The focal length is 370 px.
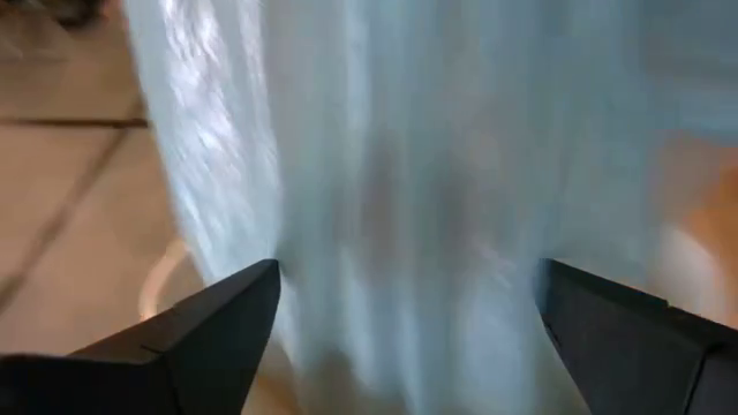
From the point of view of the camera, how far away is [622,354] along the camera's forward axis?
71 mm

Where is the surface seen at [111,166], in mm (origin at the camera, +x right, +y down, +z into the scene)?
(-1367, -232, 1944)

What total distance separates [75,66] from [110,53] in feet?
0.812

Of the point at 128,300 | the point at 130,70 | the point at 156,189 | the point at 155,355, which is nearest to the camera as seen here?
the point at 155,355

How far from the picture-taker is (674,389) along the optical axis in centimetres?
6.1

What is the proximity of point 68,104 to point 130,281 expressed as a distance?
1573mm

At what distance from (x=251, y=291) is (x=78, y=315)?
182.8cm

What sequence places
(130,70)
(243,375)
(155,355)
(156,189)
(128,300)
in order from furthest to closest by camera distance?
(130,70), (156,189), (128,300), (243,375), (155,355)

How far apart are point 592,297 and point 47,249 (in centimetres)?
221.5

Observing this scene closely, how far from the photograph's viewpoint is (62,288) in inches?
60.96

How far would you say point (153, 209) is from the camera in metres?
1.727

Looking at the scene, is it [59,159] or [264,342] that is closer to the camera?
[264,342]

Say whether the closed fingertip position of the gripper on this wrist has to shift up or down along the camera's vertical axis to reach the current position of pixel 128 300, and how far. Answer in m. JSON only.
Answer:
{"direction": "down", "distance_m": 0.336}

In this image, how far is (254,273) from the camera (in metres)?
0.092

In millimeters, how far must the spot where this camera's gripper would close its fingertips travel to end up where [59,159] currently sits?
2610

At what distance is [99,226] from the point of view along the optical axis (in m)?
1.718

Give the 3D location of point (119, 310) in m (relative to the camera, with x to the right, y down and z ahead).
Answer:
(-0.986, 0.391, 1.446)

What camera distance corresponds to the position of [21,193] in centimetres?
192.9

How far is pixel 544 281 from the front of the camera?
0.321ft

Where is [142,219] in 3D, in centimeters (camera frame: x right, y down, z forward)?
(-105.1, 4.1, 170.1)

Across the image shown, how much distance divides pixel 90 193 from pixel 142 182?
27.6 centimetres

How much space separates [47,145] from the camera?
212.1 cm

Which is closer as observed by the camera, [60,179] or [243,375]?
[243,375]

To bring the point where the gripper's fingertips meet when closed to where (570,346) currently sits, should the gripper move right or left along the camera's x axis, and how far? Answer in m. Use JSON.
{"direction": "right", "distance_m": 0.037}

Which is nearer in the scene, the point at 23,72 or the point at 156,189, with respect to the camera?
the point at 156,189

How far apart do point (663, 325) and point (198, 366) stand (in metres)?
0.082

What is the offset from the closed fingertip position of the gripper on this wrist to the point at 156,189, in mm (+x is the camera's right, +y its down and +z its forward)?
(-1050, -121, 1685)
